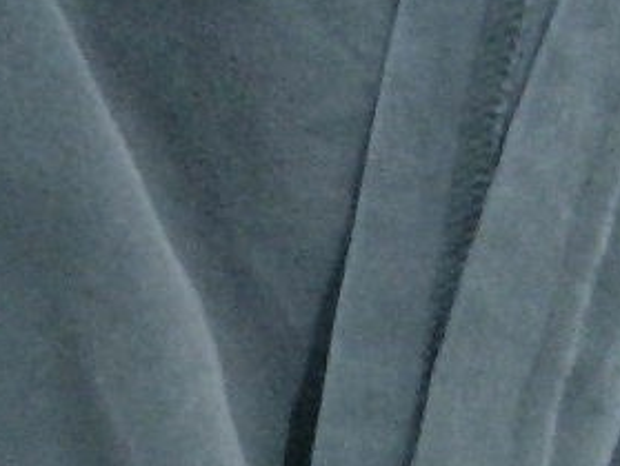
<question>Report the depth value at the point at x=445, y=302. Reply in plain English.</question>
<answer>By my estimate, the point at x=445, y=302 is 167 mm from the camera.</answer>
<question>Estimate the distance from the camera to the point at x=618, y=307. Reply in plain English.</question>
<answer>The point at x=618, y=307 is at a depth of 171 mm.</answer>
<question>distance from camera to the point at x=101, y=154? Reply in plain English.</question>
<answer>In this image, the depth of the point at x=101, y=154 is roughly 168 mm.</answer>
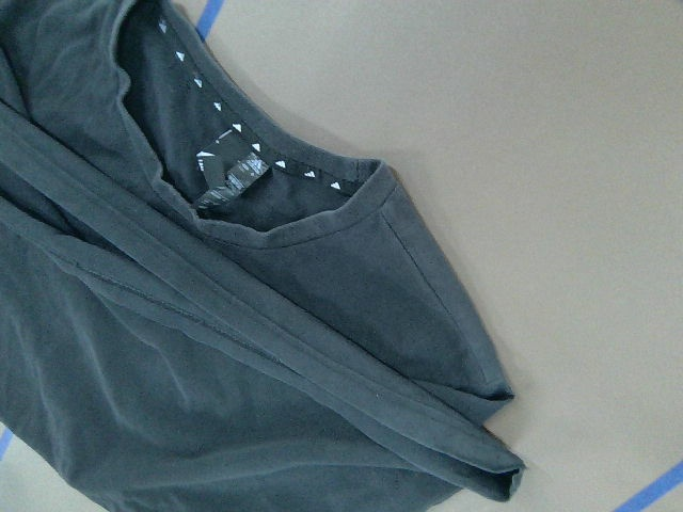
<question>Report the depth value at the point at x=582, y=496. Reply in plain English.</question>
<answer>By my estimate, the point at x=582, y=496 is 312 mm from the camera.</answer>
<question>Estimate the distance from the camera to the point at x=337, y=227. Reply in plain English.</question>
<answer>The point at x=337, y=227 is at a depth of 313 mm.</answer>
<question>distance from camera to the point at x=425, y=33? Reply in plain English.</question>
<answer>In this image, the depth of the point at x=425, y=33 is roughly 277 mm.</answer>
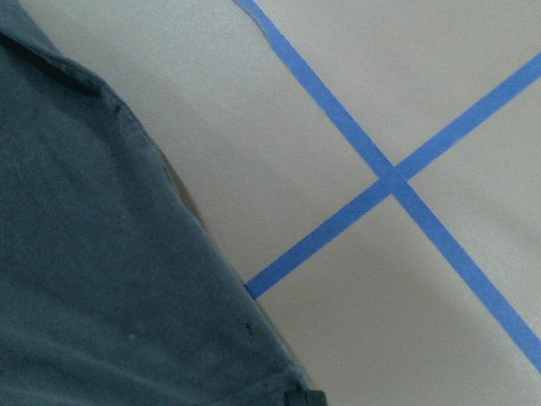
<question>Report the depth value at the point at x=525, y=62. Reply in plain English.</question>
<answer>By my estimate, the point at x=525, y=62 is 207 mm from the camera.</answer>
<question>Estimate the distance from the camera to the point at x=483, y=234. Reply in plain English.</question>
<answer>The point at x=483, y=234 is at a depth of 201 mm.</answer>
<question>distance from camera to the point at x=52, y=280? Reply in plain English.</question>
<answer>In this image, the depth of the point at x=52, y=280 is roughly 218 mm.</answer>
